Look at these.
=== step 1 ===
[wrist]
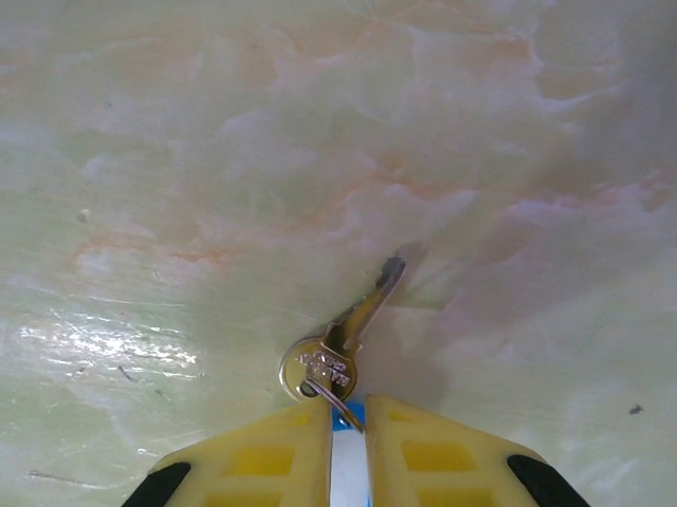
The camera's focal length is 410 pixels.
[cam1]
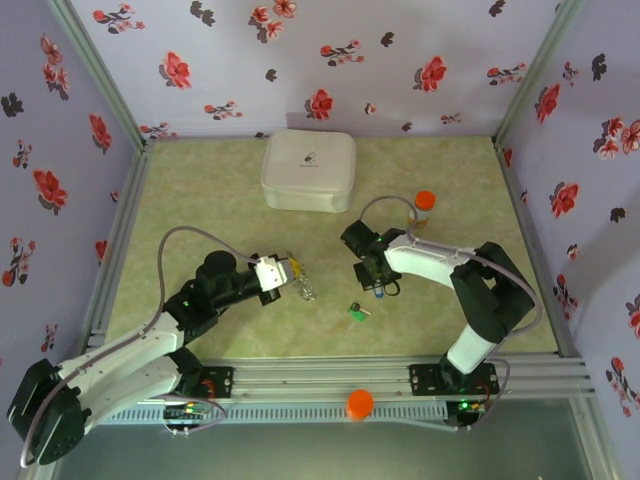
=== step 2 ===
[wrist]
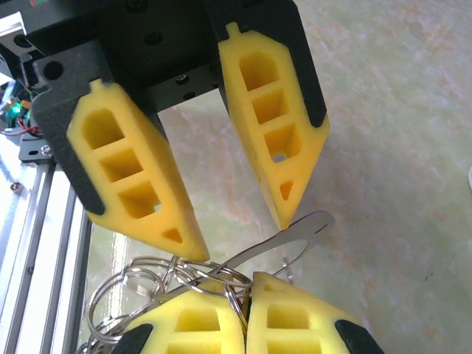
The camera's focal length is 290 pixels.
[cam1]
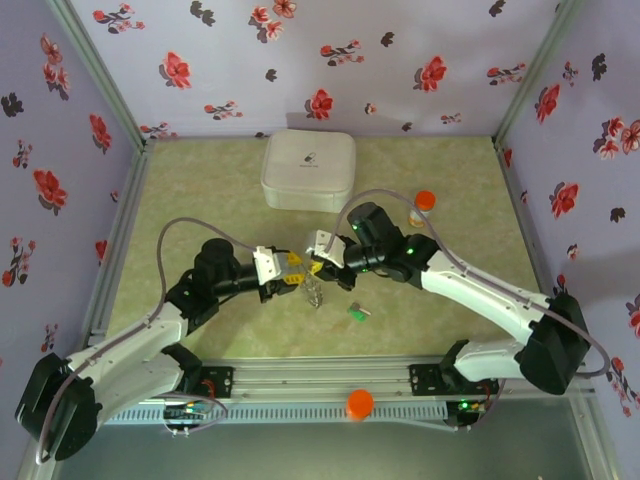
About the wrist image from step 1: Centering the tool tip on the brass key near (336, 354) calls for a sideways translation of 0.003 m to the left.
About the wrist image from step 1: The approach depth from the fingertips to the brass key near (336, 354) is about 0.010 m.
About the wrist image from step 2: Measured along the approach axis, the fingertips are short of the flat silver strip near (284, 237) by 0.175 m.
